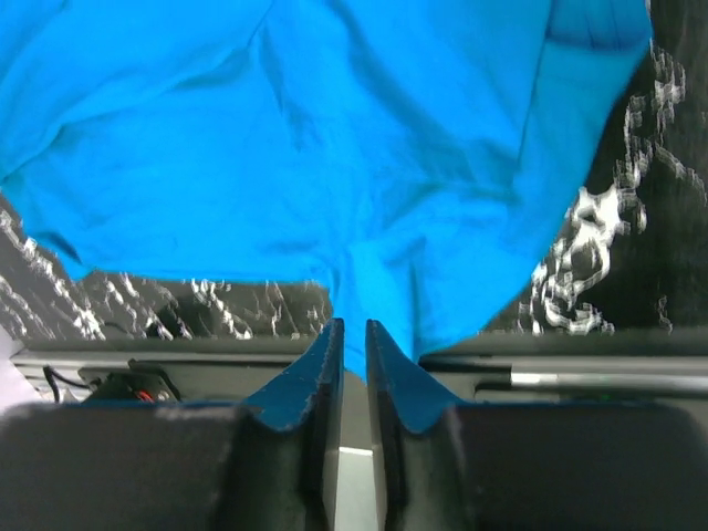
| line length the surface at 204,136 to the surface at 172,295 (inches) | 8 |
| the surface at 165,206 camera distance (inches) | 16 |
| the surface at 172,295 distance to camera (inches) | 19 |
| extra camera distance the surface at 56,290 compared to the surface at 186,419 (inches) | 21 |
| the surface at 259,204 distance from viewpoint (inches) | 14 |
| est. distance the surface at 259,204 to the surface at 170,43 (inches) | 5 |
| the surface at 170,43 z-depth (inches) | 12 |
| true distance the surface at 165,206 to the surface at 56,290 (inches) | 12 |
